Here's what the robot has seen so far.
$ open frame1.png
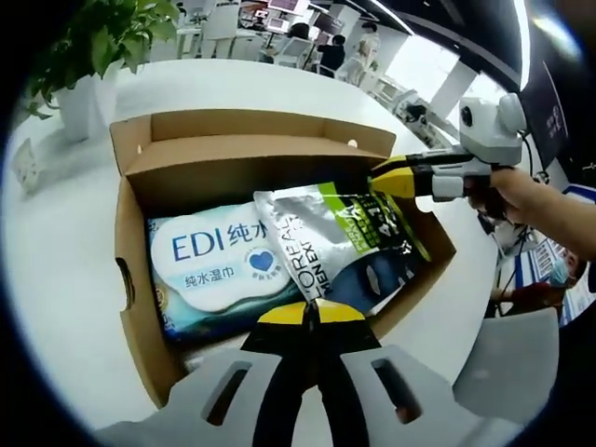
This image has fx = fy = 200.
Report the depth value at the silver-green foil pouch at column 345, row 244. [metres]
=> 0.154 meters.
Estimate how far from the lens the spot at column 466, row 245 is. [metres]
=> 0.392 meters.
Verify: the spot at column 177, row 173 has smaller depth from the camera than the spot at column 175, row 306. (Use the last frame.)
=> No.
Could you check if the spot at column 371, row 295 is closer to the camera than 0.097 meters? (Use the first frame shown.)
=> No.
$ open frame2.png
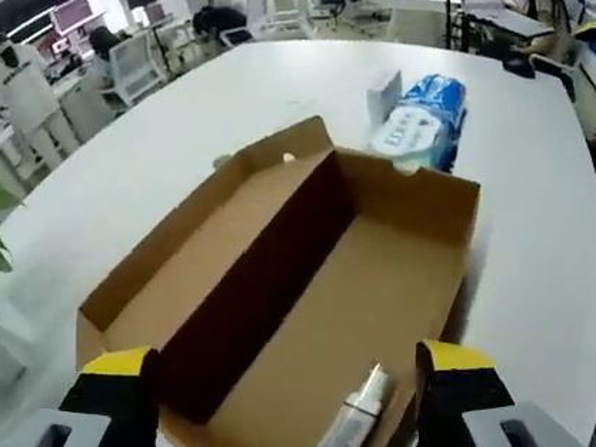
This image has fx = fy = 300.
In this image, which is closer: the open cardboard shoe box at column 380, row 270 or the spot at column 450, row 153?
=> The open cardboard shoe box at column 380, row 270.
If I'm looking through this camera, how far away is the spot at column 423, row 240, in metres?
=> 0.307 meters.
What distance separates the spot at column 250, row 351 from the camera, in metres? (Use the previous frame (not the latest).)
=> 0.060 meters.
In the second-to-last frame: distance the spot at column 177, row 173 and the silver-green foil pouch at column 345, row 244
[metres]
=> 0.139 meters.
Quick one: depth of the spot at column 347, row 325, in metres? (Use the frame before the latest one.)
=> 0.080 meters.
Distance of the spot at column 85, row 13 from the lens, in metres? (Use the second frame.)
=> 1.922 meters.
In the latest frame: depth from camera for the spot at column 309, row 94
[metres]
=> 0.597 meters.
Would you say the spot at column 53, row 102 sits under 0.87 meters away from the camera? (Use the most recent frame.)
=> No.
